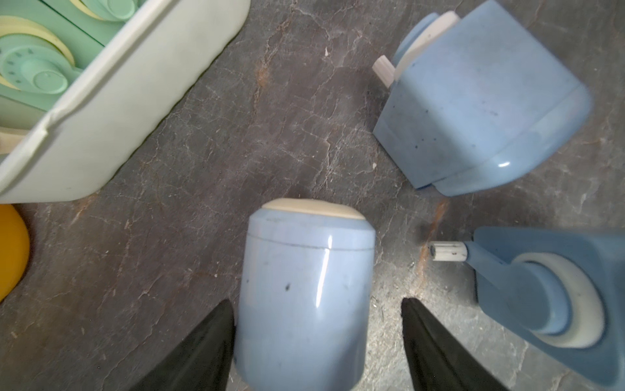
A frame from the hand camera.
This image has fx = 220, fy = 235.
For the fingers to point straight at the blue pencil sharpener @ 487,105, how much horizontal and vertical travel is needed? right by 6.9 cm; up by 7.7 cm
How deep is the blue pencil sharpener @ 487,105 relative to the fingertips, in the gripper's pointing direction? 3.1 cm
